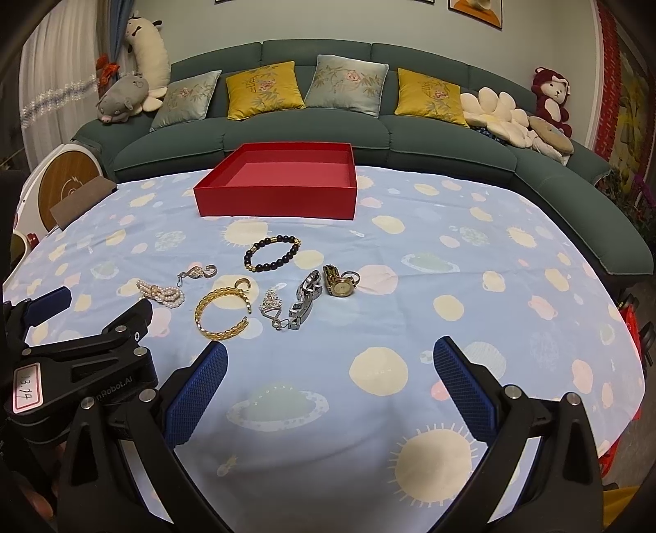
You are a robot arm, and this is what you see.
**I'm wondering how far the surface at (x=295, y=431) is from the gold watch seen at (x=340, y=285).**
Around 14.0 centimeters.

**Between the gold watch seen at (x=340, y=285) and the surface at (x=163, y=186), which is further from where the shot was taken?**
I'd go with the surface at (x=163, y=186).

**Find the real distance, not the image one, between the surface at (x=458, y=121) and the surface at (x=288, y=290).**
About 139.3 centimeters apart.

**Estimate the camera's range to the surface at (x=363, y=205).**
Looks like 38.6 centimeters.

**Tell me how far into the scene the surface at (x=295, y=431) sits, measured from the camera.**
15.0 centimeters.

